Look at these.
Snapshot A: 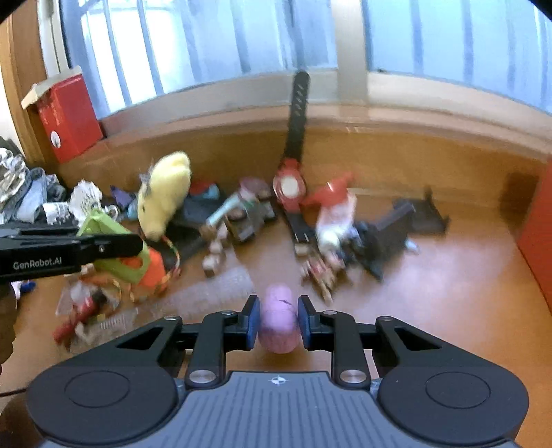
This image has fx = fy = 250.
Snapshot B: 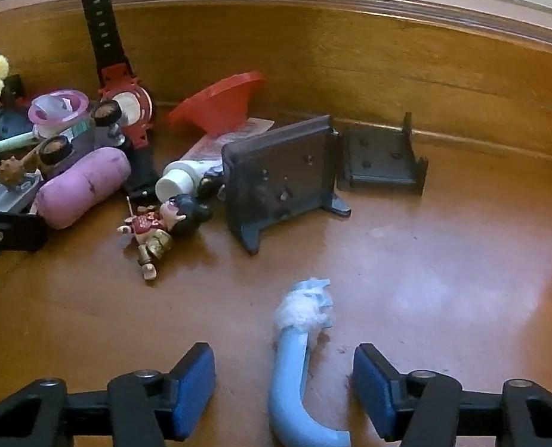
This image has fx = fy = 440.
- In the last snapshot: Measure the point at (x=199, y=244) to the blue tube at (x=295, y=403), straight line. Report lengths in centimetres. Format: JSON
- {"value_cm": 10.7}
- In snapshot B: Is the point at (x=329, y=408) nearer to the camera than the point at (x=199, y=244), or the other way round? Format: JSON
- {"value": "point at (x=329, y=408)"}
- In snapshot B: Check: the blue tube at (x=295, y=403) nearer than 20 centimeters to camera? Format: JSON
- {"value": true}
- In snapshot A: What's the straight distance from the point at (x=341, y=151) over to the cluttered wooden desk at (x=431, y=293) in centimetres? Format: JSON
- {"value_cm": 18.6}
